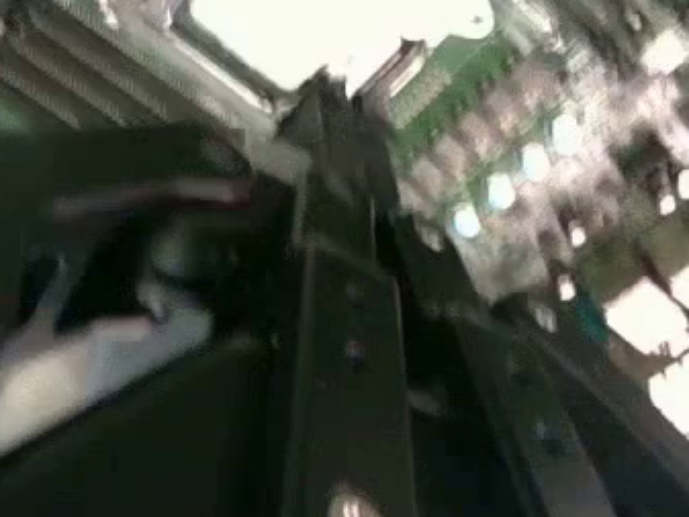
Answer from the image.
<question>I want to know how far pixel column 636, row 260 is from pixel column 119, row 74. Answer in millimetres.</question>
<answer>171 mm</answer>
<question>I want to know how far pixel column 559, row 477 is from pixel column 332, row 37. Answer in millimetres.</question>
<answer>162 mm</answer>
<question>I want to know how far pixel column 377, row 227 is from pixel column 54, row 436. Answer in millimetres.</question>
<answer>68 mm</answer>
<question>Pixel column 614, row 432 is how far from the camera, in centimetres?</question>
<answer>10.5 cm</answer>
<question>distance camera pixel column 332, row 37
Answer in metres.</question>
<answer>0.220 m</answer>
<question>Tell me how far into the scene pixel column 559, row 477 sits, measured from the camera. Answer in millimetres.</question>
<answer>82 mm</answer>
